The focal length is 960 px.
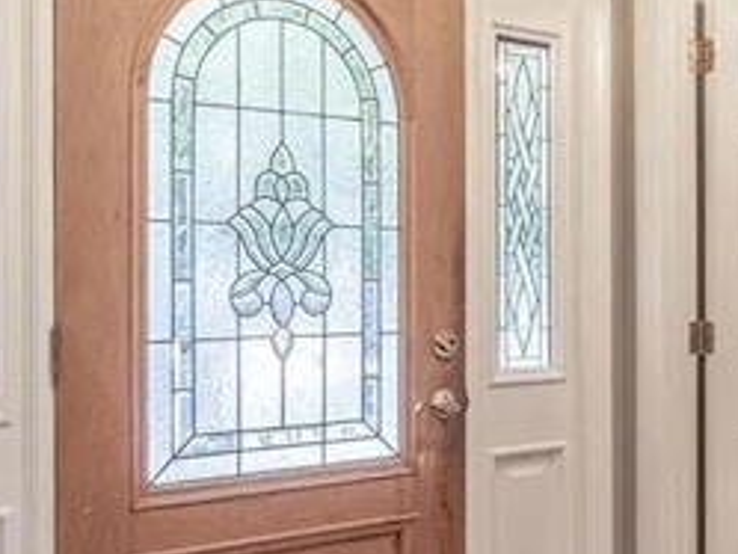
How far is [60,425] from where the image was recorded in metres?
1.89

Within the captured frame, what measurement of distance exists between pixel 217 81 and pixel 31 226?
0.48m

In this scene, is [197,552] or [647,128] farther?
[647,128]

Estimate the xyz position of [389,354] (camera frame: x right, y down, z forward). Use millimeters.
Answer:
(53, 181, 2224)

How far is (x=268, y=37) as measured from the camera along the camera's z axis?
2.11m

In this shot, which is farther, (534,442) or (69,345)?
(534,442)

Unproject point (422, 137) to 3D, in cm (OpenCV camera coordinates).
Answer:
(13, -32, 225)

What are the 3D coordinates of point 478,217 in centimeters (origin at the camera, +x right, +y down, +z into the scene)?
(27, -14, 231)

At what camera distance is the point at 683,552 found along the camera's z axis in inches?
96.0

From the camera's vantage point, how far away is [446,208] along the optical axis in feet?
7.46

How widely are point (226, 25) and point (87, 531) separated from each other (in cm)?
107

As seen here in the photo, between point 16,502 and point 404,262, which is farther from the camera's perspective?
point 404,262

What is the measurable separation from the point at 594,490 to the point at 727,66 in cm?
118

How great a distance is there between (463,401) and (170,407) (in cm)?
70

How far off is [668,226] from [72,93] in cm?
144

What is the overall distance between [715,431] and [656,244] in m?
0.53

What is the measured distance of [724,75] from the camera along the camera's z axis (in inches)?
97.5

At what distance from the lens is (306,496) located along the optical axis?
83.5 inches

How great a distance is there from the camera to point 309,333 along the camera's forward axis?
6.99 feet

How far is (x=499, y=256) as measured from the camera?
2371 mm

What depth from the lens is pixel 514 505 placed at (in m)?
2.38
